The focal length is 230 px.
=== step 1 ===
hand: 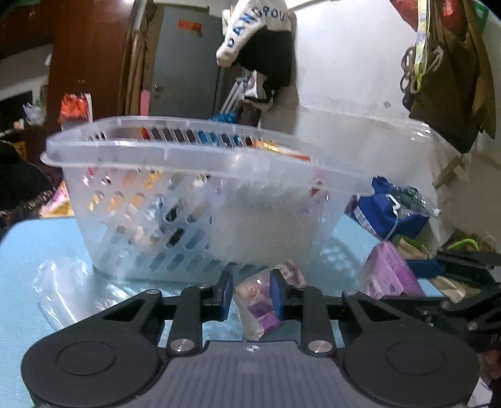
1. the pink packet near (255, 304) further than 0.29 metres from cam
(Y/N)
N
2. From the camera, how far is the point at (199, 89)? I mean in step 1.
2.26 metres
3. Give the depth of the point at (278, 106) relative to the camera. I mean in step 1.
1.34 metres
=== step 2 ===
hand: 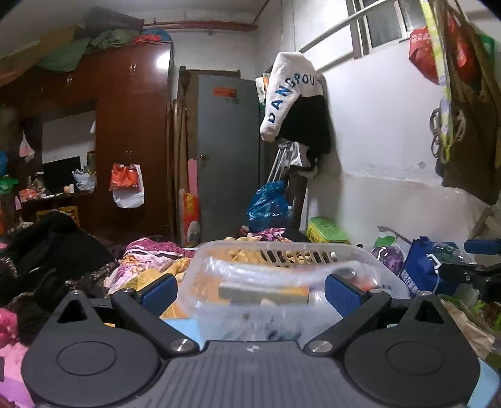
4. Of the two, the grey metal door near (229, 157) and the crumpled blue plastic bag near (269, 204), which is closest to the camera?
the crumpled blue plastic bag
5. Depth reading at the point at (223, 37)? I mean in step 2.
2.35 metres
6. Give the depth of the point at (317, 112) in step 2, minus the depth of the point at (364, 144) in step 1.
0.44 metres
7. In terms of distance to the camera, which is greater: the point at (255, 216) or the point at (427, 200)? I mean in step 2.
the point at (255, 216)
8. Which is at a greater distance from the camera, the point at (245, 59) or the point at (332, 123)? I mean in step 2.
the point at (245, 59)
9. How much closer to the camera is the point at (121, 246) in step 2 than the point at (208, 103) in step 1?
1.07 metres
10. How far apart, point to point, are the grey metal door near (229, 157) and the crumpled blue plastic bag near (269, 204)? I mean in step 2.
1.20 metres
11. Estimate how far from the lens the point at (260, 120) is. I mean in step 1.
1.53 metres
